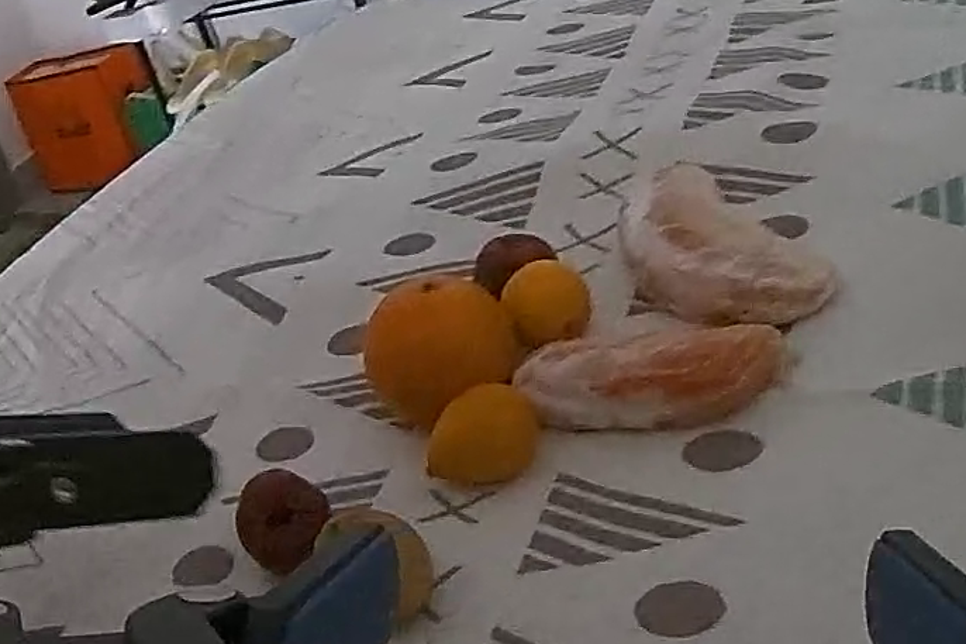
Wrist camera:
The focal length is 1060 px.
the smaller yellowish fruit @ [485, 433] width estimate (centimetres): 2.6
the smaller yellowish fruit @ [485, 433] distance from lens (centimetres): 25.1
